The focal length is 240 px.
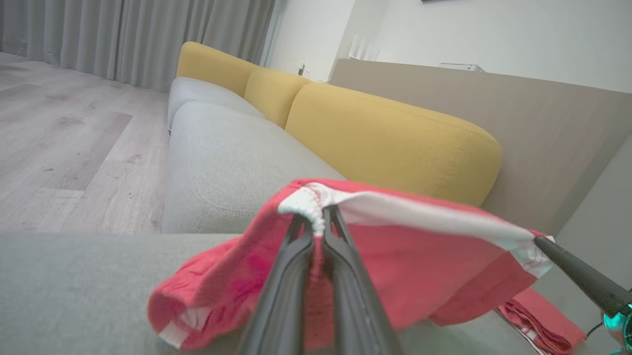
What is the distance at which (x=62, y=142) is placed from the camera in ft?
3.56

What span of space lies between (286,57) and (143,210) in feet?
7.21

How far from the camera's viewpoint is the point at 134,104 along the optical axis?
2042 mm

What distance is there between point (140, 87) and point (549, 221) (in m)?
3.64

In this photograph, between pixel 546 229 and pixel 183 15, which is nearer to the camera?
pixel 546 229

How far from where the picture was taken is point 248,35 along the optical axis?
3.05 metres

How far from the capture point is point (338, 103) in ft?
3.64

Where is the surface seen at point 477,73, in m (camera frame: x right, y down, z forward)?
(0.614, -0.437, 0.898)

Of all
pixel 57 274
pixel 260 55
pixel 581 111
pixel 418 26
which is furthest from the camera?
pixel 260 55

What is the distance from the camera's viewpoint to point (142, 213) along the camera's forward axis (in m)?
0.85

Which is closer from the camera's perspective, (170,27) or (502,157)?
(502,157)

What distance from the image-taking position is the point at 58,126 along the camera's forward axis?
1.21 metres

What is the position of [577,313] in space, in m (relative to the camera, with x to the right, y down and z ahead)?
(0.902, 0.434, 0.773)

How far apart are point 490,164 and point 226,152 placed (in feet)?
2.56

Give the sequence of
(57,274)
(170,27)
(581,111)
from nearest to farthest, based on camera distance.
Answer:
1. (57,274)
2. (581,111)
3. (170,27)

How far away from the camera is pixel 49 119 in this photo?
124.8 cm

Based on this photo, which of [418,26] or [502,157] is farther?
[418,26]

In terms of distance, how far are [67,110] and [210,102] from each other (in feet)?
3.20

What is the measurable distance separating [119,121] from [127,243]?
5.855 ft

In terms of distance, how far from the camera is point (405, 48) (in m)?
1.53

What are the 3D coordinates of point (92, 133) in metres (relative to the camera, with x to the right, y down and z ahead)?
(-1.218, -0.295, 1.268)

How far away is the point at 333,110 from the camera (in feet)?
3.69

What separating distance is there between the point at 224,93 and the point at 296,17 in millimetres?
1212
